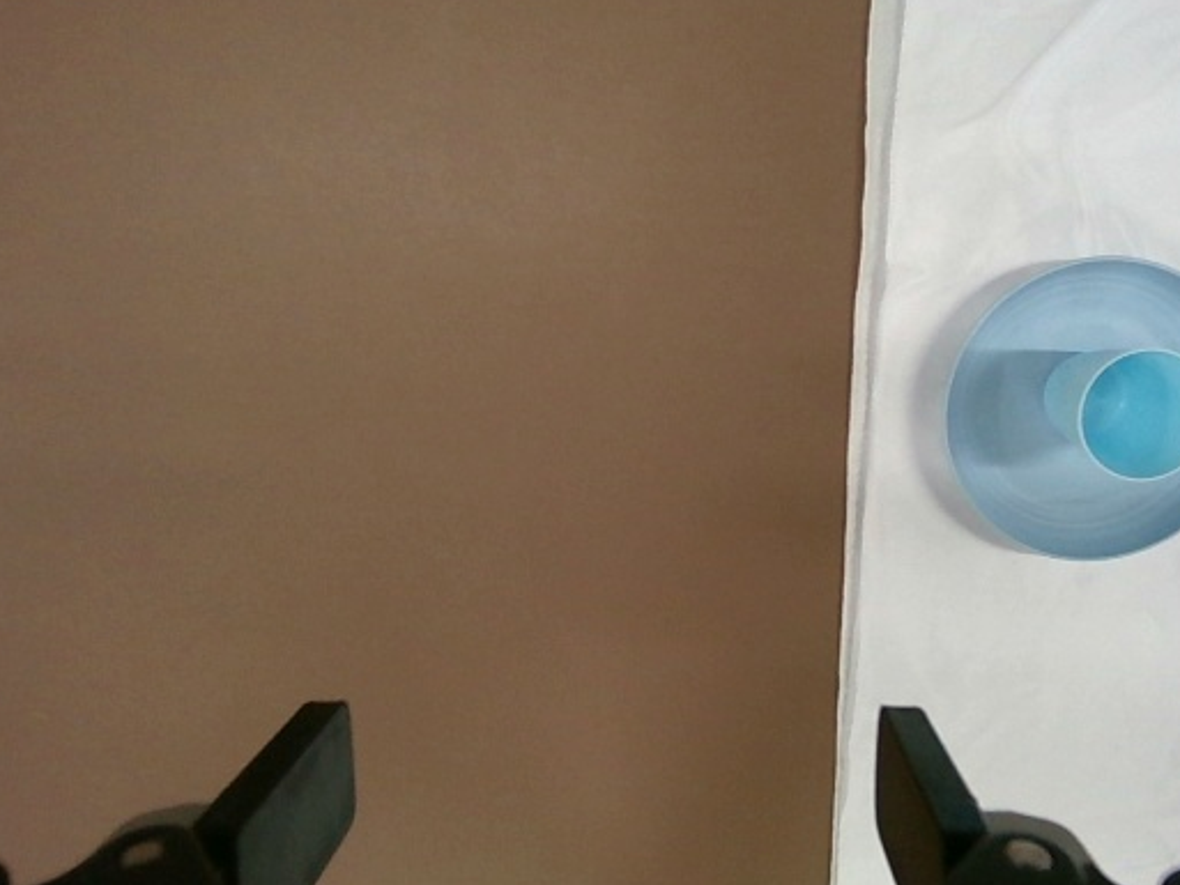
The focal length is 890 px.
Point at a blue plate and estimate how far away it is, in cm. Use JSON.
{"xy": [1033, 481], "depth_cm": 59.3}
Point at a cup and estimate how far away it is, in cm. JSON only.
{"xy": [1135, 410], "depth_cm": 55.2}
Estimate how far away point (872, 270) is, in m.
0.583
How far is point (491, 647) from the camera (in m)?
0.641
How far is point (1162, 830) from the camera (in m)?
0.645
